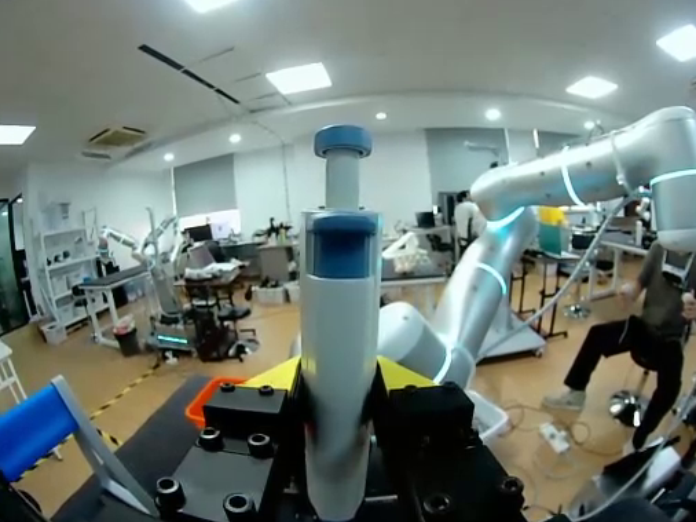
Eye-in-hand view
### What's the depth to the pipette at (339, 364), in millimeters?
Roughly 89 millimeters from the viewpoint.

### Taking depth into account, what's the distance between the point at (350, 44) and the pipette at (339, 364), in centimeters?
273.5 centimeters

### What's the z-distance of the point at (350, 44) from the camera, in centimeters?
Depth: 204.4 centimeters.

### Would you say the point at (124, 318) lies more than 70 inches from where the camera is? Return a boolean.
true

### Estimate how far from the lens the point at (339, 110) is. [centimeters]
368.0 centimeters.

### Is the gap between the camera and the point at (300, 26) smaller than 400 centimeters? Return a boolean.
true

